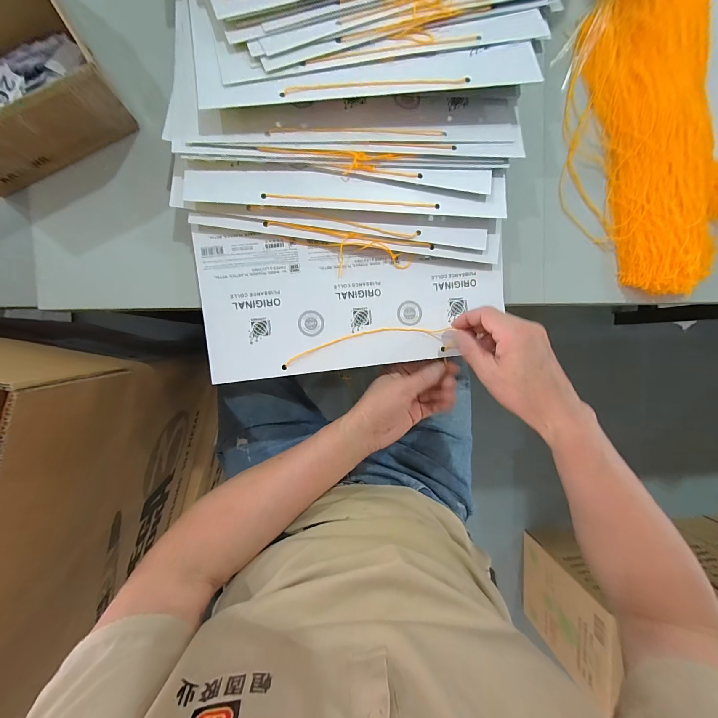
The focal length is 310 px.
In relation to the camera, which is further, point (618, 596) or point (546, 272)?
point (546, 272)

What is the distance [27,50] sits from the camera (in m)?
0.282

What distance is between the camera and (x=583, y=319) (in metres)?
1.335

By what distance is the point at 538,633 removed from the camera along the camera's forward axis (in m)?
1.085

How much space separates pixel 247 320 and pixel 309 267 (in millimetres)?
87

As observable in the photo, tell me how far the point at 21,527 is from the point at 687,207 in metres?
0.763

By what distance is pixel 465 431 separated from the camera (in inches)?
20.03

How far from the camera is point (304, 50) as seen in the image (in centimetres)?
29.3

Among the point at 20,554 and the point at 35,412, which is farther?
the point at 20,554

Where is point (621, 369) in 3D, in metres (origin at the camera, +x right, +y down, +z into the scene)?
(1.040, 0.041, 1.238)

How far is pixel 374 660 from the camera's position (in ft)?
0.714

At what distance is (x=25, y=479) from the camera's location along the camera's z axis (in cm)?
26.5

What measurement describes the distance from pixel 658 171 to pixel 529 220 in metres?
0.151

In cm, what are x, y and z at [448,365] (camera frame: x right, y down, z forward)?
(10.2, 0.8, 35.8)

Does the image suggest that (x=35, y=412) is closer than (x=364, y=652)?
No

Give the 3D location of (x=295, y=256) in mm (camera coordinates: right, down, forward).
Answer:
(-68, -110, 336)

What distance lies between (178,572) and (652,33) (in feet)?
2.492

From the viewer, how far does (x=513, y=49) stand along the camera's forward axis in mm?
313

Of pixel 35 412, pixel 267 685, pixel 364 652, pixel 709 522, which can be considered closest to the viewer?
pixel 267 685

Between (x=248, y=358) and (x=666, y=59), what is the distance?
593 millimetres

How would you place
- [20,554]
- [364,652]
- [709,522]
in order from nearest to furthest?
[364,652]
[20,554]
[709,522]

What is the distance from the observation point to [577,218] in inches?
15.35

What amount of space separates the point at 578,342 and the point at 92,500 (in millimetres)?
1635
